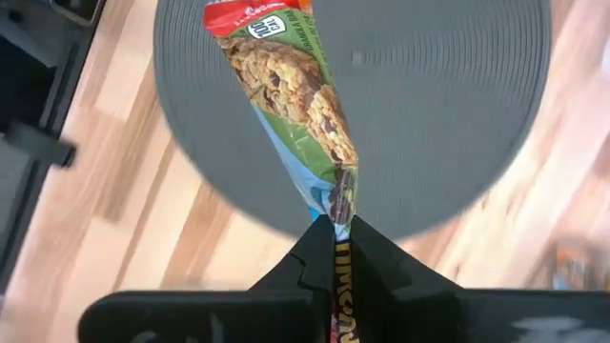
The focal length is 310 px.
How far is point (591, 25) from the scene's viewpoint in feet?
0.99

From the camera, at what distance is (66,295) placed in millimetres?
323

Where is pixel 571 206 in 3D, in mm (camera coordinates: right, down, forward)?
(283, 36, 326)

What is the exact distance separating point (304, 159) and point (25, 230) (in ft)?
1.19

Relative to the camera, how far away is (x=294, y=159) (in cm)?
10.6

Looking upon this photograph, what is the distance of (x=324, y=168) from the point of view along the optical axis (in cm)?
10.3

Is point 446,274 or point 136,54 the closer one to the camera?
point 136,54

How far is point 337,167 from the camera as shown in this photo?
10.1cm

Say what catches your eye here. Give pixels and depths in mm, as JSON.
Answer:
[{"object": "red-and-green granola bar", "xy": [287, 86], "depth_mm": 99}]

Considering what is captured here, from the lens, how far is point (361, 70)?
0.987ft

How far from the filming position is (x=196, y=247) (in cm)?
32.1

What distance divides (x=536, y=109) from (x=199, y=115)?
1.107 feet

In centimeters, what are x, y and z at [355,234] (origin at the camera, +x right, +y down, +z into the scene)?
(1.4, 1.8, 8.8)

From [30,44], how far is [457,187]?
17.13 inches

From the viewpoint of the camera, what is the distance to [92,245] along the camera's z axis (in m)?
0.32

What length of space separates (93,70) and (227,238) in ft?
0.69
